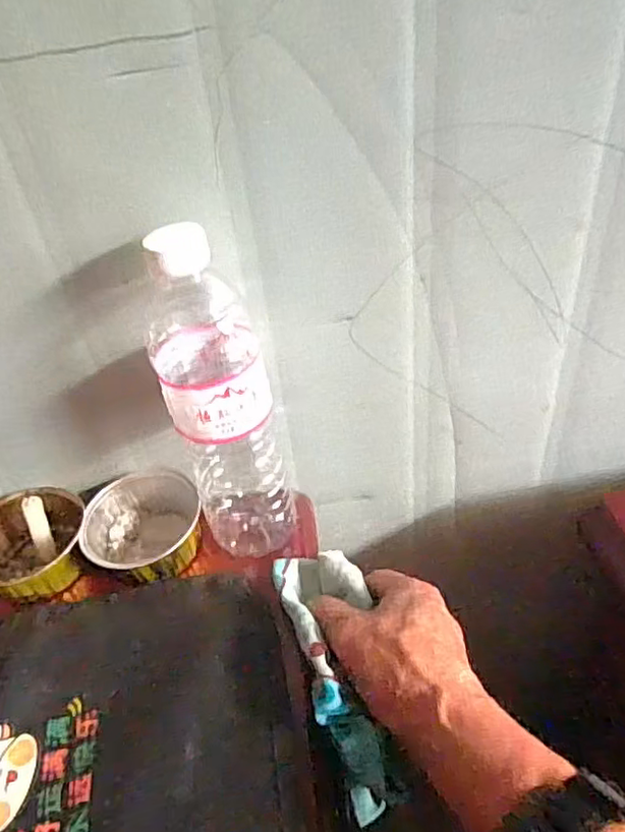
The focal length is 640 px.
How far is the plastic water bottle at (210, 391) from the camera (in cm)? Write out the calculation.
Edge pixels: (162, 226), (276, 551)
Actual size ≈ 20.7 cm
Size in pixels = √((276 − 162)² + (551 − 226)²) = 344 px
Depth = focal length × actual size / size in pixels = 640 × 20.7 / 344 = 38.5 cm
